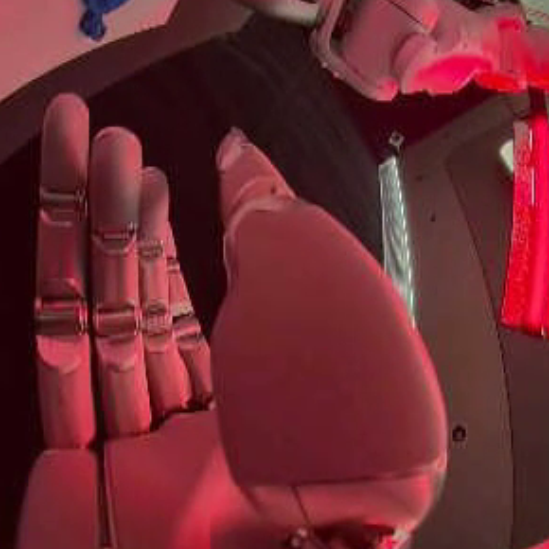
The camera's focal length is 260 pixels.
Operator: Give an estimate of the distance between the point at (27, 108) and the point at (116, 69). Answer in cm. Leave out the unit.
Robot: 16
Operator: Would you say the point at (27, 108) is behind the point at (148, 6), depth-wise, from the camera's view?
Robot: no
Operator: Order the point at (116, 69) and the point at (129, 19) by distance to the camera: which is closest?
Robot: point at (129, 19)
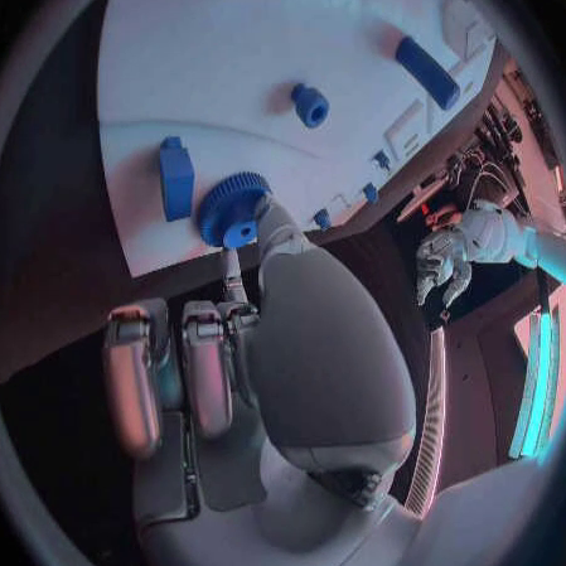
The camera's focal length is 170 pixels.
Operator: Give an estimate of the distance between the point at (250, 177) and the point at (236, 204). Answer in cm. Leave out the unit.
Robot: 2
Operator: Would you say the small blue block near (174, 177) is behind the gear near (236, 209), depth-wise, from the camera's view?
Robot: no
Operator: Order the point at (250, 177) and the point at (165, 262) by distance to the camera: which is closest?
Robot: point at (250, 177)
